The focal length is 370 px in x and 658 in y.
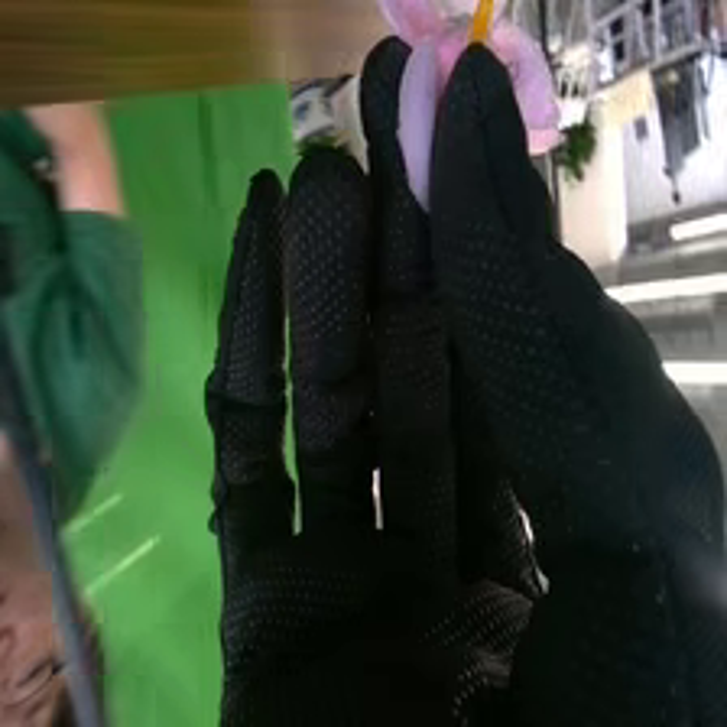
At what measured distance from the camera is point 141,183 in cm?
100.4

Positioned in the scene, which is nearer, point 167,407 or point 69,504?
point 69,504

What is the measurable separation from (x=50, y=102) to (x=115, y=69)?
2.04 inches

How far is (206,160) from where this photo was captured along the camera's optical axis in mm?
1141

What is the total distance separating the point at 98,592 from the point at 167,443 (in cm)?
27.2

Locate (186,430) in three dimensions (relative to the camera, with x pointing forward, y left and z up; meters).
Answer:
(1.120, 0.554, -0.119)

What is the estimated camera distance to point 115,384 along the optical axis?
655mm

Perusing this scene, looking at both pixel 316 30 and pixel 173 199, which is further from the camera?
pixel 173 199

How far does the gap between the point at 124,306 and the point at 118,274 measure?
1.35 inches

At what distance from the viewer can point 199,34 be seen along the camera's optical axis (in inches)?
11.04

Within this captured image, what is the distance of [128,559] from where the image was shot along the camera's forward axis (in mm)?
1026

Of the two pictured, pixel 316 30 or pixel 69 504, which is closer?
pixel 316 30

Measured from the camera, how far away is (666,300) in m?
3.072

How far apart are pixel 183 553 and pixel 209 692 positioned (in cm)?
28.5

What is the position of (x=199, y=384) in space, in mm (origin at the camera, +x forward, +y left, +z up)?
(1144, 524, -42)

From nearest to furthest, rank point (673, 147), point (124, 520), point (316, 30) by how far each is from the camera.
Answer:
1. point (316, 30)
2. point (124, 520)
3. point (673, 147)

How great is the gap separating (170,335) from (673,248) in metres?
3.714

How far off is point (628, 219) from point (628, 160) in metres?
0.281

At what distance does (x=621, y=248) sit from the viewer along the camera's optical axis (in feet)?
10.577

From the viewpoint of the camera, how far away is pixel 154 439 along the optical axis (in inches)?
41.57

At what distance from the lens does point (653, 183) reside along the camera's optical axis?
3.025 metres

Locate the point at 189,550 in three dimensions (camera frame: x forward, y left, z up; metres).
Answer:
(1.135, 0.552, -0.331)

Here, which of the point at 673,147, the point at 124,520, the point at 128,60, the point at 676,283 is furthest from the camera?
the point at 676,283
